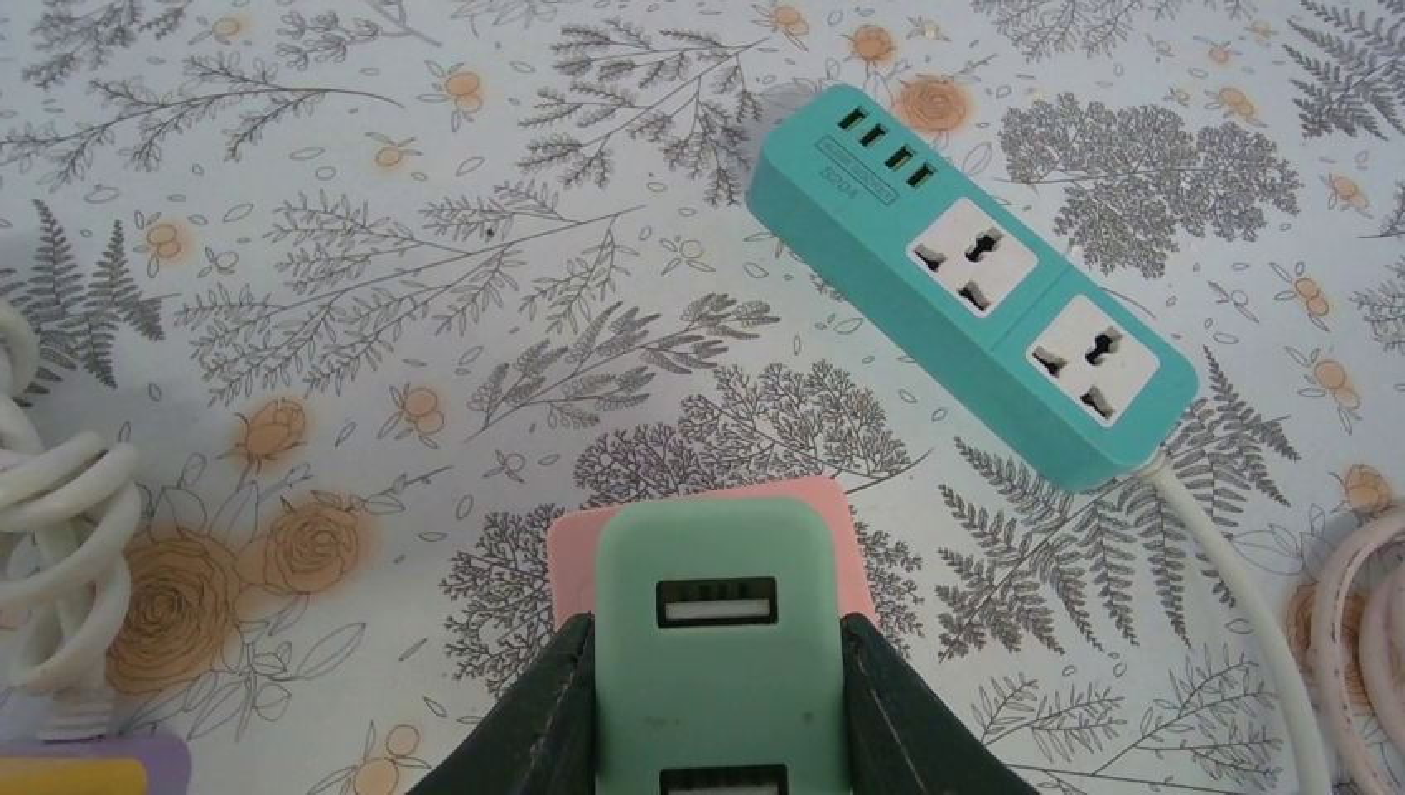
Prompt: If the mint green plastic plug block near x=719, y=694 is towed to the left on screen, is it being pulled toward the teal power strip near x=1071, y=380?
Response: no

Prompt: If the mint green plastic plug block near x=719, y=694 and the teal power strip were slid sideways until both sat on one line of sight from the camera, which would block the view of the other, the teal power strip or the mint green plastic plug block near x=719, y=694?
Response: the mint green plastic plug block

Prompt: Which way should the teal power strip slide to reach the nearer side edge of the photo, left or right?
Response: right

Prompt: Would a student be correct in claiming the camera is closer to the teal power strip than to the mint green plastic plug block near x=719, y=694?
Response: no

